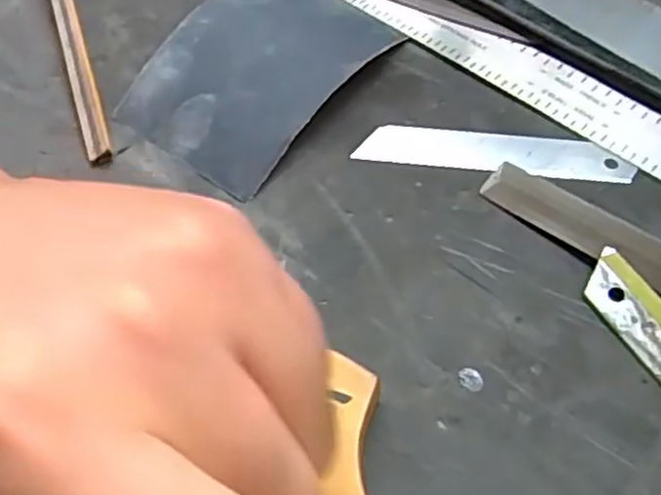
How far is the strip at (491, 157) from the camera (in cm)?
25.7
